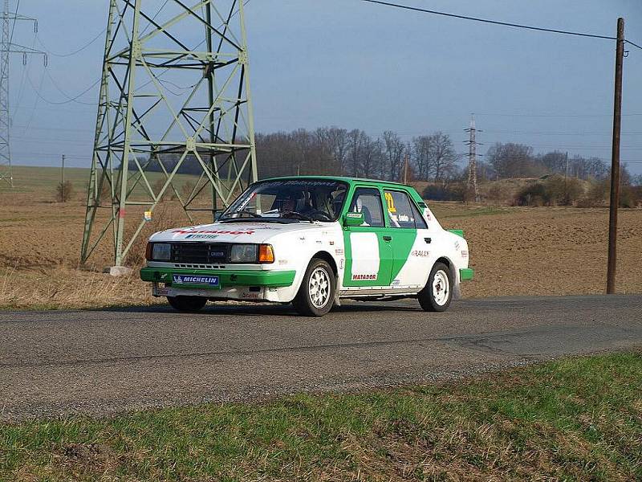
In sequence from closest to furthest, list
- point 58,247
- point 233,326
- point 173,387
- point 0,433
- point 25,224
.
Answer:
point 0,433
point 173,387
point 233,326
point 58,247
point 25,224

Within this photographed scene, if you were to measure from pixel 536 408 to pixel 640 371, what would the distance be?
203cm

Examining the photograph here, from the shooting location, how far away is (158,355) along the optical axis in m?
7.50

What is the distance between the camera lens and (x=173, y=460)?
467cm

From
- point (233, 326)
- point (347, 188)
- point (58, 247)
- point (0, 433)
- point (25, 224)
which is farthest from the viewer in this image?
point (25, 224)

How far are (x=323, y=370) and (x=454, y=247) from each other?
6.71 metres

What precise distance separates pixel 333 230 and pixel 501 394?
4.89 meters

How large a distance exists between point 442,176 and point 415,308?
184ft

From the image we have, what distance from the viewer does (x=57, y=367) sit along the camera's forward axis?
6746mm

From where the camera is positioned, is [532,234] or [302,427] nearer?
[302,427]

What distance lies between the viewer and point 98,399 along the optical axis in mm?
5742

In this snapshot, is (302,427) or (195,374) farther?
(195,374)

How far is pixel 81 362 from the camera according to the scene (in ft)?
22.9

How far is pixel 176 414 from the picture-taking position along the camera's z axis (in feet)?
17.6

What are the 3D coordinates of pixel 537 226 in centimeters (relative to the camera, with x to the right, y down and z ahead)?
(1295, -89, 5659)

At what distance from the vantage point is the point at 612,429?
647cm

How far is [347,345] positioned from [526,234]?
4396 cm

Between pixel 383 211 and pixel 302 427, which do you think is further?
pixel 383 211

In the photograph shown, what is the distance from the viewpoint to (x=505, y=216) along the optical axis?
6806 centimetres

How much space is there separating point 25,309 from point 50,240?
26.5 m

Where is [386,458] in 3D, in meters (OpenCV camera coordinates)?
(0.37, 1.22, 5.30)

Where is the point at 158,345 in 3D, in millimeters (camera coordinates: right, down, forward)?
(-1386, 887, 8062)

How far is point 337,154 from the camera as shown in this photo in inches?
1464
